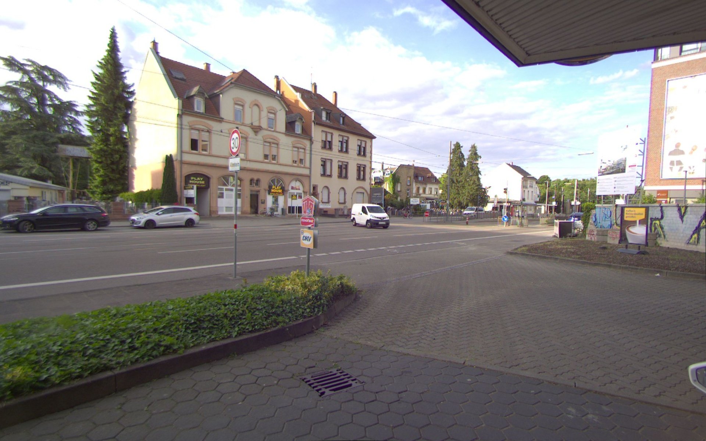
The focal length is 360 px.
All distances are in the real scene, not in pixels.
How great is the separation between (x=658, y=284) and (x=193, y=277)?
989 cm

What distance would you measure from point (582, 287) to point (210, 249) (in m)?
11.2

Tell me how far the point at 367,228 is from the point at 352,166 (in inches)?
1055

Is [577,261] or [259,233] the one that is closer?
[577,261]

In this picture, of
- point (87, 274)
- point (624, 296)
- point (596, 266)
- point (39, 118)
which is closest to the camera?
point (624, 296)

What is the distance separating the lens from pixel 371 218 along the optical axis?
92.4 ft

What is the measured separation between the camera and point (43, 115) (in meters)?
62.4

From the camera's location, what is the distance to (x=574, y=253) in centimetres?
1156

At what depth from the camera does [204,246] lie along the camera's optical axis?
1345 cm

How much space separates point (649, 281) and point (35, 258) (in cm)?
1538

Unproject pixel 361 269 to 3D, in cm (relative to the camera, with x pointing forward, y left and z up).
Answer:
(977, -15, -122)

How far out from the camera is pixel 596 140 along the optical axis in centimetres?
1911

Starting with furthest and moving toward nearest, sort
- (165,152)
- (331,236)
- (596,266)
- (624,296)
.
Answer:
(165,152) → (331,236) → (596,266) → (624,296)

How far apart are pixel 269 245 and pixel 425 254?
240 inches

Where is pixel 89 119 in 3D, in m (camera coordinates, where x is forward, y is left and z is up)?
(38.02, 27.97, 10.43)

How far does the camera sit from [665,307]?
578 centimetres

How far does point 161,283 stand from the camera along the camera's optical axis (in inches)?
294

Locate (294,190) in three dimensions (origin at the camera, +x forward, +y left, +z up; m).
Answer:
(43.34, 7.31, 3.81)

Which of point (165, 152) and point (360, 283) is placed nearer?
point (360, 283)

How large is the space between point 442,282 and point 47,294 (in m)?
7.58

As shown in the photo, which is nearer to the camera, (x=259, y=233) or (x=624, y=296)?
(x=624, y=296)

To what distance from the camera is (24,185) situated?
109 ft

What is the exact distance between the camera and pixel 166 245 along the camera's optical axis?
13.5m
